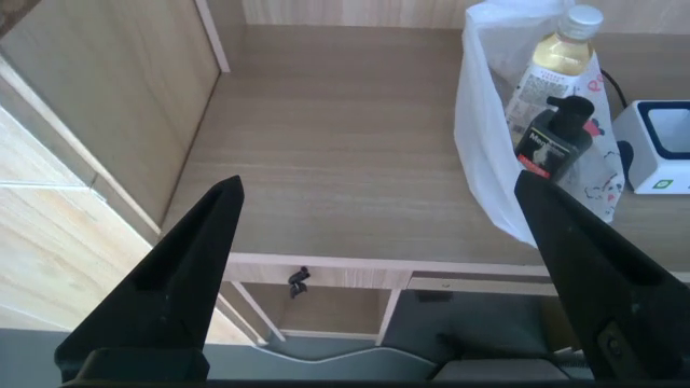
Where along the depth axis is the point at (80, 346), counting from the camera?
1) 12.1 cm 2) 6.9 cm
2
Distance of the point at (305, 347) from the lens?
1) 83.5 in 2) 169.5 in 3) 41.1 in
3
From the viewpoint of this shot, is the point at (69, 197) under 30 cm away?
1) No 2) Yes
1
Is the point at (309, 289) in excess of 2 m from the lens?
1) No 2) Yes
1
